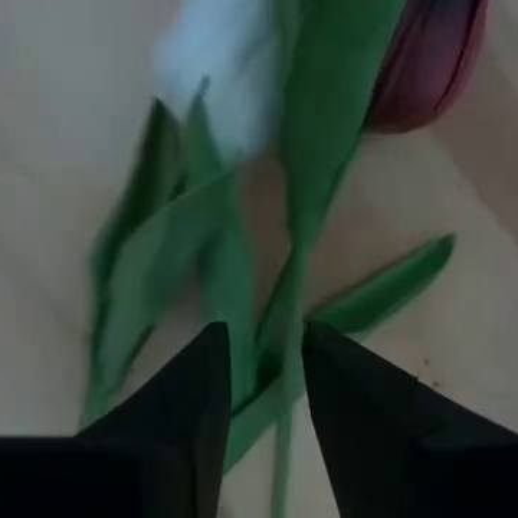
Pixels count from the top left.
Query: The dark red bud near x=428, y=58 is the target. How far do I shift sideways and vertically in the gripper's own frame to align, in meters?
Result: right by 0.033 m and up by 0.061 m
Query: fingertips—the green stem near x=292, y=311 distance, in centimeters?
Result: around 2.3 cm
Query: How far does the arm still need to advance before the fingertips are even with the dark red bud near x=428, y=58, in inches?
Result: around 0.5 in
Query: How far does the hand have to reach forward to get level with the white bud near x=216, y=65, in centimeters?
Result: around 1.4 cm
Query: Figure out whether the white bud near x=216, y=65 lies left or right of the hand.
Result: left
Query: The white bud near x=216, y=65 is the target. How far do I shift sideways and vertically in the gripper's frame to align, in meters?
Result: left by 0.013 m and up by 0.060 m
